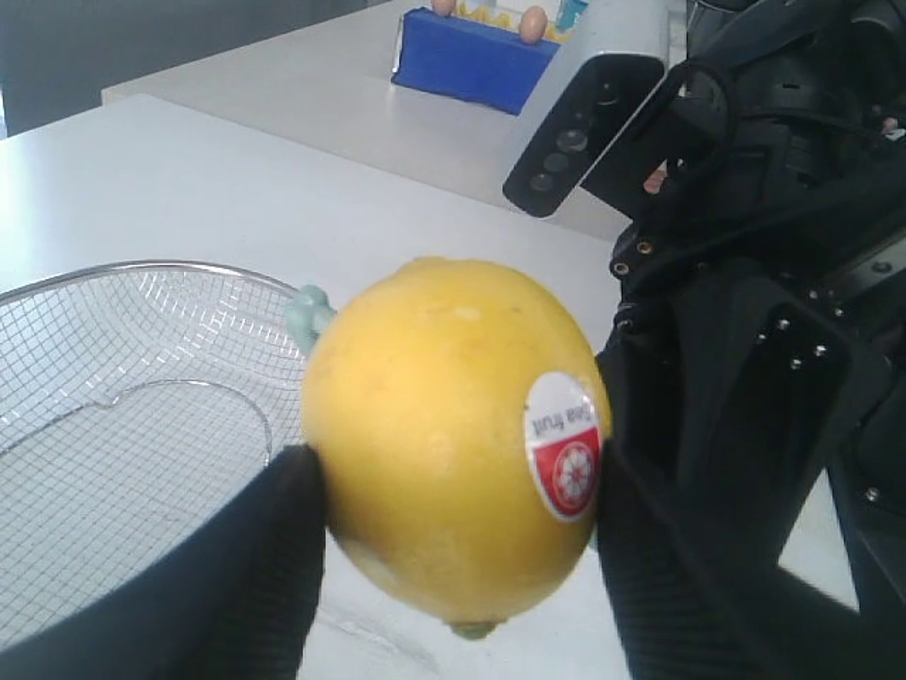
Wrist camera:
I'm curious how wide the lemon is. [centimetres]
5.1
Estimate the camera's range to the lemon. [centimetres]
10.0
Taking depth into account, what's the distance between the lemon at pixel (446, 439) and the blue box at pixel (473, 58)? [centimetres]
104.1
